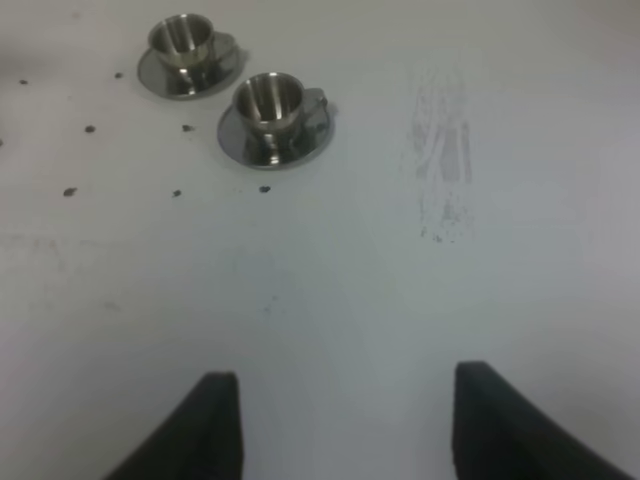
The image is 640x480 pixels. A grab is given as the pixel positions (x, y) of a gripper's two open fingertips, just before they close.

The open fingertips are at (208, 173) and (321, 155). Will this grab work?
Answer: No

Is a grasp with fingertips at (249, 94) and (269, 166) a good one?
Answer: Yes

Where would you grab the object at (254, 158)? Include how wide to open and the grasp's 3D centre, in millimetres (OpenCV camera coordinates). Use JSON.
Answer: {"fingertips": [[226, 146], [334, 123]], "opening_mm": 88, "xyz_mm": [-29, -87, 482]}

